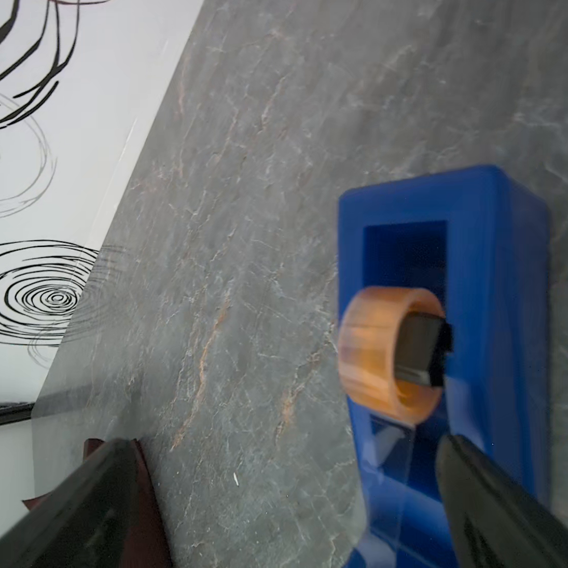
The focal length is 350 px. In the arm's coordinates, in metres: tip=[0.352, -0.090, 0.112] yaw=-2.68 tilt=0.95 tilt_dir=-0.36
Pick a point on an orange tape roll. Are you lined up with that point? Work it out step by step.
Orange tape roll: pixel (370, 349)
Where the gripper would land if lowered vertically: (375, 421)
Gap right in the image ≈ 0.011 m
Gap up in the image ≈ 0.026 m
Image right, in the arm's axes = (cos(yaw), sin(yaw)) = (cos(-2.68), sin(-2.68)) = (-0.895, -0.445)
Image up, in the arm's axes = (-sin(yaw), cos(yaw)) = (0.445, -0.895)
Move = gap right * image right + gap up * image up = 0.011 * (-0.895, -0.445) + 0.026 * (0.445, -0.895) = (0.002, -0.028) m
New position = tip + move = (0.352, -0.090) + (0.002, -0.028) = (0.354, -0.118) m
Length of the move = sqrt(0.002^2 + (-0.028)^2) = 0.028 m
Lined up (within 0.02 m)? 0.028 >= 0.02, so no
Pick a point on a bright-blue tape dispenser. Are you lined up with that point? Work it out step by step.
Bright-blue tape dispenser: pixel (494, 248)
Where the gripper would land if lowered vertically: (375, 421)
Gap right in the image ≈ 0.046 m
Gap up in the image ≈ 0.053 m
Image right, in the arm's axes = (cos(yaw), sin(yaw)) = (cos(-2.68), sin(-2.68)) = (-0.895, -0.445)
Image up, in the arm's axes = (-sin(yaw), cos(yaw)) = (0.445, -0.895)
Move = gap right * image right + gap up * image up = 0.046 * (-0.895, -0.445) + 0.053 * (0.445, -0.895) = (-0.018, -0.068) m
New position = tip + move = (0.352, -0.090) + (-0.018, -0.068) = (0.334, -0.158) m
Length of the move = sqrt((-0.018)^2 + (-0.068)^2) = 0.070 m
Lined up (within 0.02 m)? 0.070 >= 0.02, so no
